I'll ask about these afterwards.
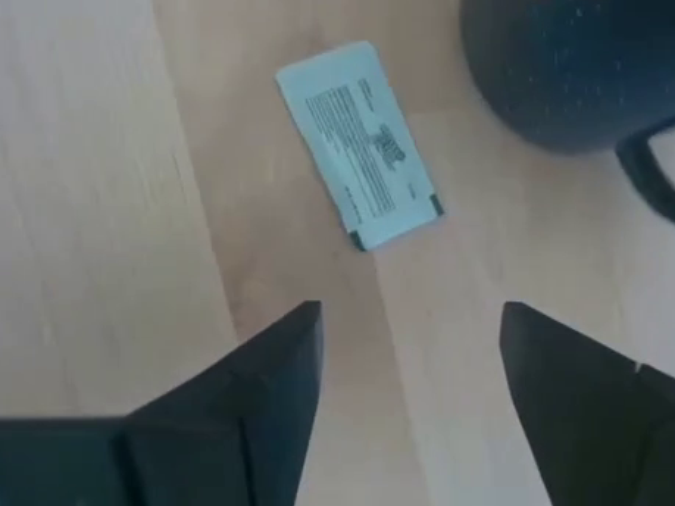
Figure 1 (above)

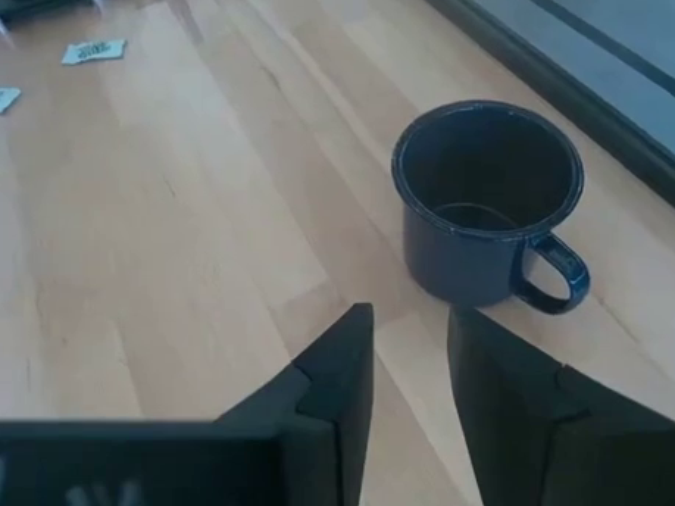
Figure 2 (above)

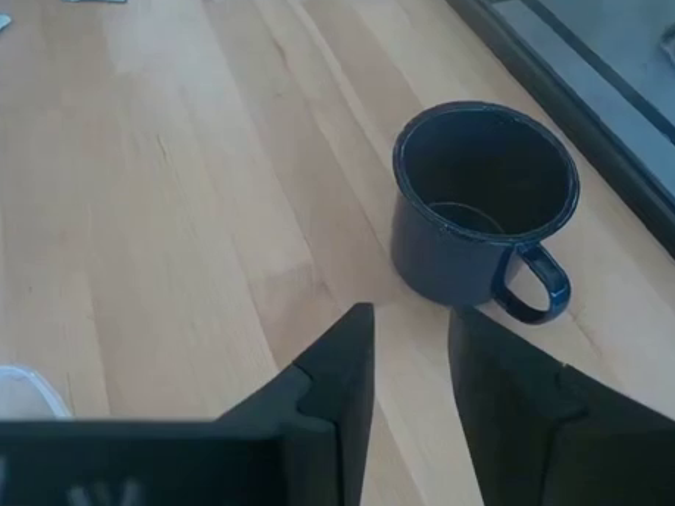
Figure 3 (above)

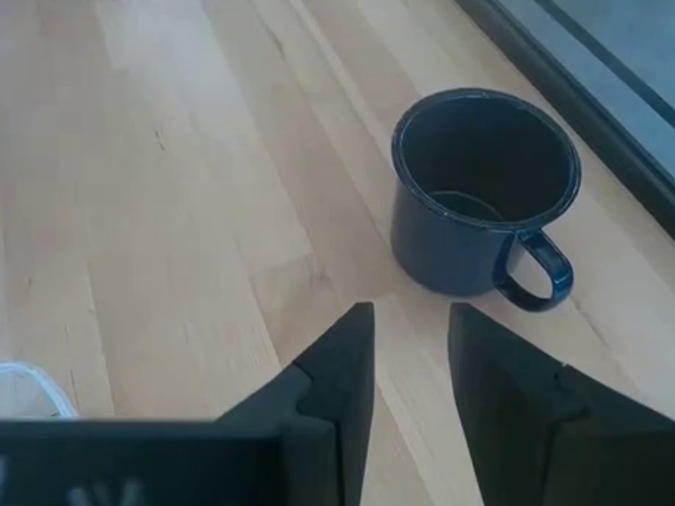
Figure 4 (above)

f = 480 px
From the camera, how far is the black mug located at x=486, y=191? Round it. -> 33 centimetres
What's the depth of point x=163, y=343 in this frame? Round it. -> 29 centimetres
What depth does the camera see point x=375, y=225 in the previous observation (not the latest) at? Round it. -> 34 centimetres
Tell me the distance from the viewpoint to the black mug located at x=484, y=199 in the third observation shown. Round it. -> 33 centimetres
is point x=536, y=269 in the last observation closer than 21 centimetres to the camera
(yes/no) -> no
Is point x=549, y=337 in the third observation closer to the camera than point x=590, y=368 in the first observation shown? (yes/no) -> no
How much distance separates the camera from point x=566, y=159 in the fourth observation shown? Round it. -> 26 centimetres
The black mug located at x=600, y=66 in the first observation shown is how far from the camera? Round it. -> 12 centimetres
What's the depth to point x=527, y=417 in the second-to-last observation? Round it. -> 6 centimetres
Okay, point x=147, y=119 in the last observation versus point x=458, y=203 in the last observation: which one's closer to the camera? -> point x=458, y=203 in the last observation
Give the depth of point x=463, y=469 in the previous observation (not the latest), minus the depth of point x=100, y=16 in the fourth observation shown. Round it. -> -20 centimetres
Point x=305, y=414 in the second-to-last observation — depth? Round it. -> 6 centimetres
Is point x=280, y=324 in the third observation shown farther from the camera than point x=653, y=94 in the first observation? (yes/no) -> yes
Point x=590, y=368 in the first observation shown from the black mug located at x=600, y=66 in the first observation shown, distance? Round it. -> 9 centimetres
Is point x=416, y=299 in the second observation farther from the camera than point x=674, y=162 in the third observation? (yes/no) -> no
